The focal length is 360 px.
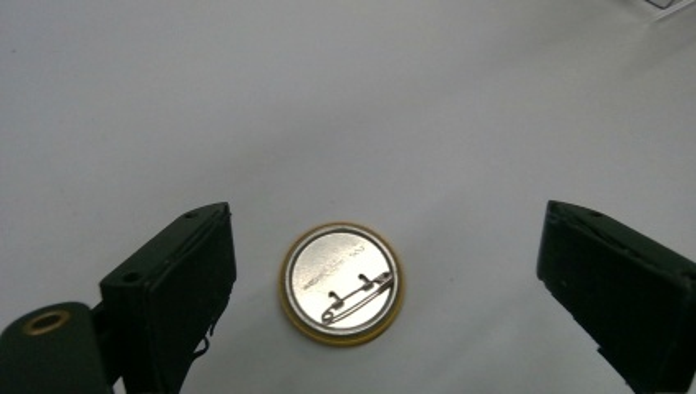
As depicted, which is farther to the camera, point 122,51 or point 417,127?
point 122,51

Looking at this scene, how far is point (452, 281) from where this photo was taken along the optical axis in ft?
0.44

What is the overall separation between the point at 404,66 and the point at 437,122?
0.04 metres

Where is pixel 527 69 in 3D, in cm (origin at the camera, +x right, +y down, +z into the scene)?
(10.0, -7.1, 19.8)

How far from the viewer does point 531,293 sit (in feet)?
0.44

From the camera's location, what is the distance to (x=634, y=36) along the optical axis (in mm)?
217

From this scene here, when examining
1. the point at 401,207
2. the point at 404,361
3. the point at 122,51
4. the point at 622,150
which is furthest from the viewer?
the point at 122,51

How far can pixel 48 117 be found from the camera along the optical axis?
0.556 ft

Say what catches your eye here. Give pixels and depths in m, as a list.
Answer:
- pin badge [342,284]: 0.131 m

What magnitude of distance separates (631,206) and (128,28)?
0.28 meters

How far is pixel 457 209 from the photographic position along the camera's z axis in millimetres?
151

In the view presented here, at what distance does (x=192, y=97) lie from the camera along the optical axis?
0.587 feet

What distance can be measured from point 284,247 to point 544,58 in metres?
0.18

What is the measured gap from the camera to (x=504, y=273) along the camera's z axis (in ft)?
0.45

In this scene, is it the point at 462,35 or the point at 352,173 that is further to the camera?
the point at 462,35

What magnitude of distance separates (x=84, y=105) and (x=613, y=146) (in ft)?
0.85

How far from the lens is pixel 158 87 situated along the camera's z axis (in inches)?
7.15

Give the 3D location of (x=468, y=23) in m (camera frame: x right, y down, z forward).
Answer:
(0.074, -0.107, 0.218)
